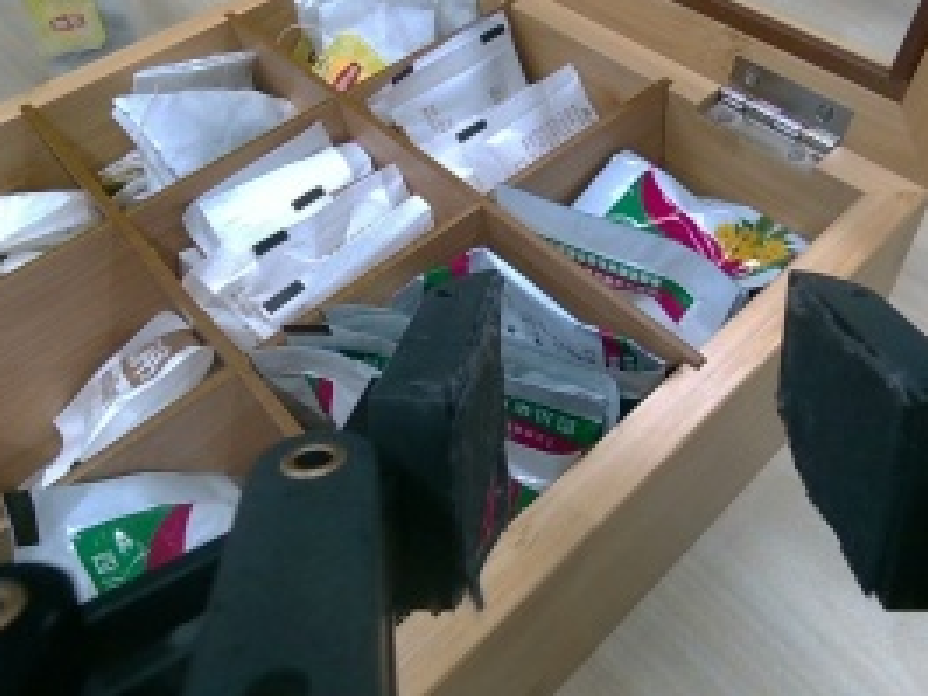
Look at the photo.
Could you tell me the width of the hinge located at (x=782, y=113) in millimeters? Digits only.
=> 19
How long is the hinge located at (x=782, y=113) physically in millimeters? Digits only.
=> 37
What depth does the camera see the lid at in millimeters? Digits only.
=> 208
